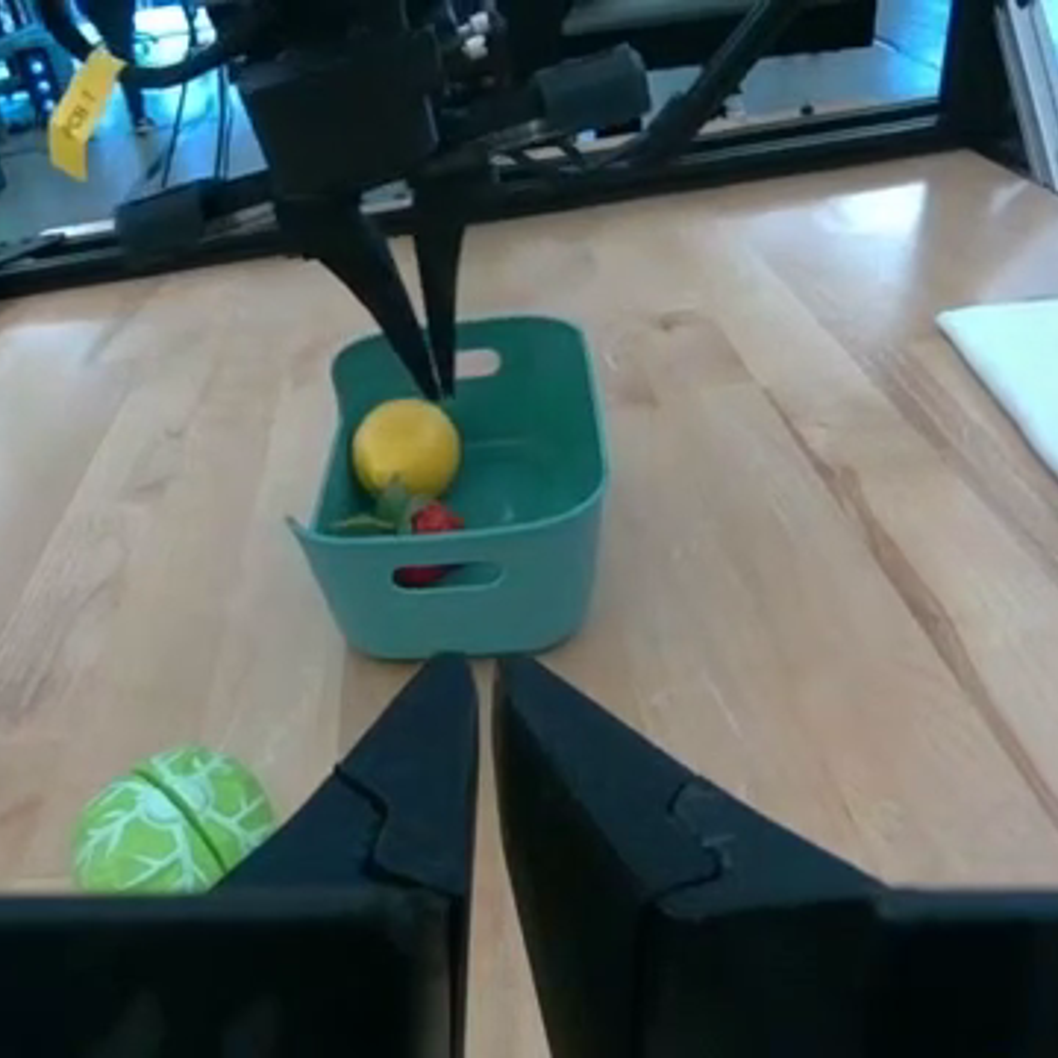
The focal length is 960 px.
[request] Looking at the picture, what's the actual width of the yellow lemon (centimetres)?
[reply] Probably around 4.3 centimeters.
[request] Order the teal tupperware and the yellow lemon by distance to the camera: which is closest?
[reply] The teal tupperware sits closer.
[request] How far is the teal tupperware seen at x=506, y=603 away from the yellow lemon seen at x=404, y=439 (centimetres)?
[reply] My estimate is 10.4 centimeters.
